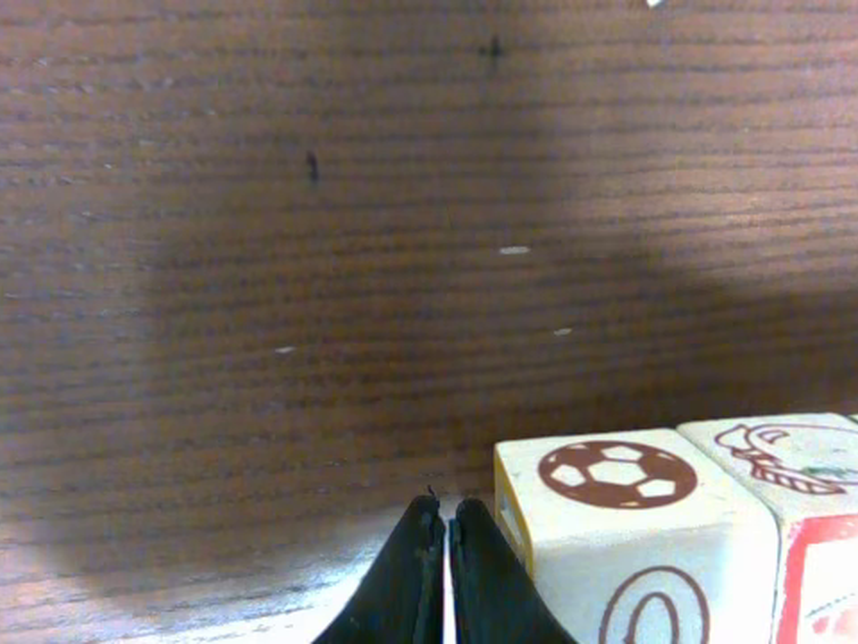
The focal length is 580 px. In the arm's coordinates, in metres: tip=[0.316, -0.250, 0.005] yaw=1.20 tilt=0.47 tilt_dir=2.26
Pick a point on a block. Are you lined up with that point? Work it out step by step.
Block: pixel (639, 533)
Going straight down, the gripper lands at: (429, 503)
Error right in the picture ≈ 0.021 m
Error up in the picture ≈ 0.008 m, after correcting for the viewing angle (in raw pixels, the point is below the landing spot)
Picture right, in the arm's axes = (cos(yaw), sin(yaw)) = (cos(1.20), sin(1.20)) = (0.362, 0.932)
Picture up, in the arm's axes = (-sin(yaw), cos(yaw)) = (-0.932, 0.362)
Move = error right · picture right + error up · picture up = 0.021 · (0.362, 0.932) + 0.008 · (-0.932, 0.362) = (0.000, 0.022) m
Target = tip + move = (0.316, -0.250) + (0.000, 0.022) = (0.316, -0.228) m
Distance to move = √(0.000² + 0.022²) = 0.022 m
Lined up (within 0.02 m)? 0.022 ≥ 0.02, so no
